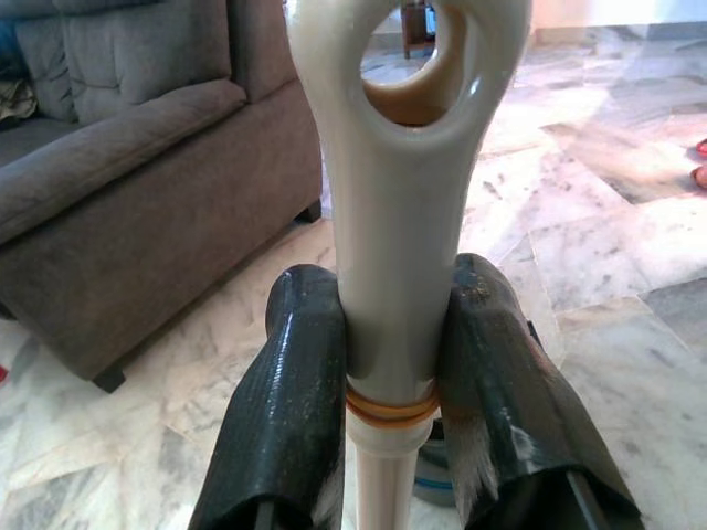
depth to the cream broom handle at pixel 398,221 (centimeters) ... 6.6
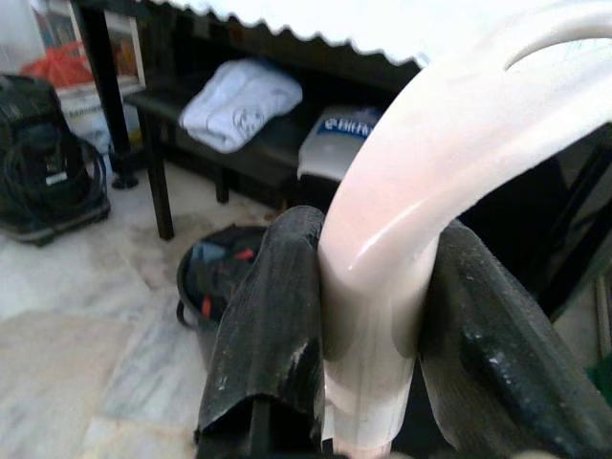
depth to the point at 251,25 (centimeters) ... 70.2
